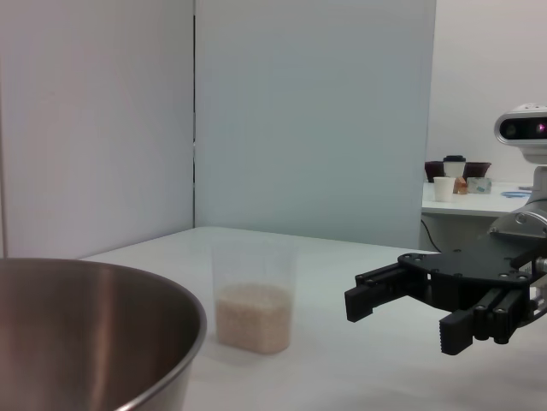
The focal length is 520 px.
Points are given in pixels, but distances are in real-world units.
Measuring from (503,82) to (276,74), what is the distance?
1862mm

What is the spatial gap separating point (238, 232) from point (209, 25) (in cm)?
35.5

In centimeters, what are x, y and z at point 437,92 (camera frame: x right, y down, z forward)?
(79.9, -54.2, 247.5)

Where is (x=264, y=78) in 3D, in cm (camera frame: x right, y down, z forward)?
(-0.5, -21.7, 87.3)

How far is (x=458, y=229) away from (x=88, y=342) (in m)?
1.476

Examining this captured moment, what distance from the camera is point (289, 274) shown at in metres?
0.377

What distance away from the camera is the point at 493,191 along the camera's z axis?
2024 mm

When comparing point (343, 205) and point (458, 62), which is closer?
point (343, 205)

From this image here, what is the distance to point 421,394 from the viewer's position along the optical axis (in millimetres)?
341

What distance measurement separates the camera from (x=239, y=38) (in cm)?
87.6

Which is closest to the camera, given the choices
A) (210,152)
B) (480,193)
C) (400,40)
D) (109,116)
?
(109,116)

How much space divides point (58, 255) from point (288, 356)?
379 mm

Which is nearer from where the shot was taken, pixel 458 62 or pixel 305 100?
pixel 305 100

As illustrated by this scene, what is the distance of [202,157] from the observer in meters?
0.921

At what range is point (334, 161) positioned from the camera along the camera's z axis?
2.821 ft

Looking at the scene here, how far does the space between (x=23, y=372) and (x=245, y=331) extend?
15.5 centimetres

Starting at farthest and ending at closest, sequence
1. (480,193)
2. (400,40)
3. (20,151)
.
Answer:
1. (480,193)
2. (400,40)
3. (20,151)

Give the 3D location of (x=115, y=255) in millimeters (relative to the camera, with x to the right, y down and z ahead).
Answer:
(-206, 65, 709)

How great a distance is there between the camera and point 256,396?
0.335 m

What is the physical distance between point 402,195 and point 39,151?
0.536 metres

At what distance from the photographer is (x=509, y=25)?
7.646 feet

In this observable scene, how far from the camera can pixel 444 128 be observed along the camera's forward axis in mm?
2481
